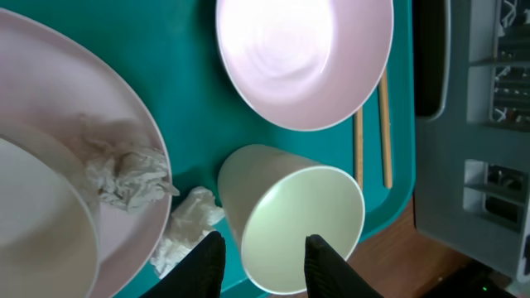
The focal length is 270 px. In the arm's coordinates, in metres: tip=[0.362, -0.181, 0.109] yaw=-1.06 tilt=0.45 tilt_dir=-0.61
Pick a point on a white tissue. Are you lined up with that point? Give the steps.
White tissue: at (197, 214)
Going straight down, the gripper lands at: (202, 157)
Gap right in the image ≈ -0.010 m
Gap up in the image ≈ -0.031 m
Image right, in the arm's axes = (cos(yaw), sin(yaw)) = (cos(-1.06), sin(-1.06)) = (0.489, -0.872)
Image up, in the arm's axes = (-sin(yaw), cos(yaw)) = (0.872, 0.489)
Move = gap right × image right + gap up × image up = -0.010 × (0.489, -0.872) + (-0.031) × (0.872, 0.489) = (-0.032, -0.006) m
New position = tip + move = (0.362, -0.181) + (-0.032, -0.006) = (0.330, -0.187) m
Distance to move = √((-0.032)² + (-0.006)²) = 0.033 m
Lined up (within 0.02 m)? 0.033 ≥ 0.02, so no
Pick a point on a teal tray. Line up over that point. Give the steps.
Teal tray: at (150, 36)
Going straight down, the gripper lands at: (202, 157)
Gap right in the image ≈ -0.028 m
Gap up in the image ≈ 0.079 m
Image right, in the arm's axes = (cos(yaw), sin(yaw)) = (cos(-1.06), sin(-1.06)) = (0.489, -0.872)
Image up, in the arm's axes = (-sin(yaw), cos(yaw)) = (0.872, 0.489)
Move = gap right × image right + gap up × image up = -0.028 × (0.489, -0.872) + 0.079 × (0.872, 0.489) = (0.055, 0.063) m
New position = tip + move = (0.362, -0.181) + (0.055, 0.063) = (0.417, -0.118) m
Distance to move = √(0.055² + 0.063²) = 0.084 m
Lined up before the move (within 0.02 m)? 0.084 ≥ 0.02, so no
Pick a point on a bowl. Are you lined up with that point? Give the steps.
Bowl: at (304, 48)
Going straight down, the gripper lands at: (202, 157)
Gap right in the image ≈ 0.078 m
Gap up in the image ≈ 0.078 m
Image right, in the arm's axes = (cos(yaw), sin(yaw)) = (cos(-1.06), sin(-1.06)) = (0.489, -0.872)
Image up, in the arm's axes = (-sin(yaw), cos(yaw)) = (0.872, 0.489)
Move = gap right × image right + gap up × image up = 0.078 × (0.489, -0.872) + 0.078 × (0.872, 0.489) = (0.106, -0.030) m
New position = tip + move = (0.362, -0.181) + (0.106, -0.030) = (0.468, -0.211) m
Distance to move = √(0.106² + (-0.030)²) = 0.110 m
Lined up (within 0.02 m)? 0.110 ≥ 0.02, so no
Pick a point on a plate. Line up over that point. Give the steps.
Plate: at (61, 88)
Going straight down, the gripper lands at: (202, 157)
Gap right in the image ≈ -0.075 m
Gap up in the image ≈ 0.050 m
Image right, in the arm's axes = (cos(yaw), sin(yaw)) = (cos(-1.06), sin(-1.06)) = (0.489, -0.872)
Image up, in the arm's axes = (-sin(yaw), cos(yaw)) = (0.872, 0.489)
Move = gap right × image right + gap up × image up = -0.075 × (0.489, -0.872) + 0.050 × (0.872, 0.489) = (0.007, 0.090) m
New position = tip + move = (0.362, -0.181) + (0.007, 0.090) = (0.369, -0.091) m
Distance to move = √(0.007² + 0.090²) = 0.090 m
Lined up before the move (within 0.02 m)? 0.090 ≥ 0.02, so no
